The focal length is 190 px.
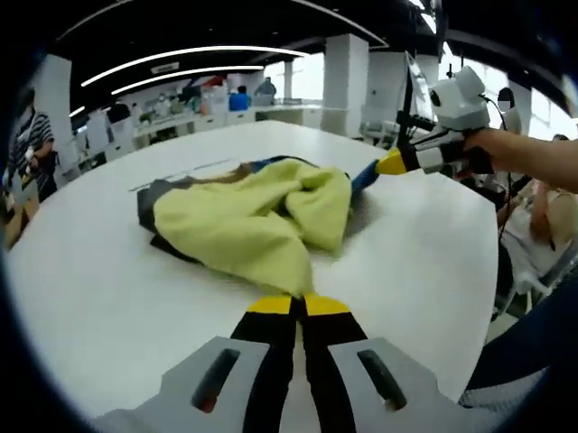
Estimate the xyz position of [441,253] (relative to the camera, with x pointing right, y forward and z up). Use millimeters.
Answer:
(184, 190, -53)

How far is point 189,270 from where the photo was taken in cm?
16.7

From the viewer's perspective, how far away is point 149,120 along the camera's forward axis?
3436 mm

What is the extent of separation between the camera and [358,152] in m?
0.54

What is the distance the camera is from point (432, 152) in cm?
17.4

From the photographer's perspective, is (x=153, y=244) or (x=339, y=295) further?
(x=153, y=244)

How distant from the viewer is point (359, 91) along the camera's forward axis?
353.1 centimetres

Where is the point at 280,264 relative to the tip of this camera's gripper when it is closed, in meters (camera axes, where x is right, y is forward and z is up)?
(-0.010, 0.016, 0.011)

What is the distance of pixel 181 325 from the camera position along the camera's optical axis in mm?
118

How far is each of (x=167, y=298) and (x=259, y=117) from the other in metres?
3.77

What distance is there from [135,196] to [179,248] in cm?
27.3

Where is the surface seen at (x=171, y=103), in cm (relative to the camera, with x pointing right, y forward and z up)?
(-374.4, 409.3, 324.1)

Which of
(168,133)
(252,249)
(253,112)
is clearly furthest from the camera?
(168,133)

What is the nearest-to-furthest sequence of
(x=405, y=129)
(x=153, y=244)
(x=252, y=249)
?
(x=252, y=249), (x=153, y=244), (x=405, y=129)

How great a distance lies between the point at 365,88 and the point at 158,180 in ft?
15.44

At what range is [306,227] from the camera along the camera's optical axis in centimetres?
19.7

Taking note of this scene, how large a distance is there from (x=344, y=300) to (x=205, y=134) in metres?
0.89

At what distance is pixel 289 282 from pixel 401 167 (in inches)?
7.47

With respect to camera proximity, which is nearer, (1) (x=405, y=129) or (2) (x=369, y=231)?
(2) (x=369, y=231)

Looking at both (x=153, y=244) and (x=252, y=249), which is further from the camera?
(x=153, y=244)

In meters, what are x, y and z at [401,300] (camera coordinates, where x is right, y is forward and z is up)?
(0.096, 0.144, -0.082)

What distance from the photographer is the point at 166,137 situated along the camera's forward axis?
3.68 m

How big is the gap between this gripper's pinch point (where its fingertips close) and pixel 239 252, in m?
0.06

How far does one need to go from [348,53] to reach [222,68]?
13.370 feet

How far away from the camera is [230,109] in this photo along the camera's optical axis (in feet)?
7.28

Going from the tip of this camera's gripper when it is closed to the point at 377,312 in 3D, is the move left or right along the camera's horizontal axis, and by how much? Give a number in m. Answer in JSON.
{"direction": "right", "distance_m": 0.071}

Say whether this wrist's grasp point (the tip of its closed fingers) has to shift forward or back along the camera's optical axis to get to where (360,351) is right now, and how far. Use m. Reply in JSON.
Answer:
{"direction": "back", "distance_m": 0.069}
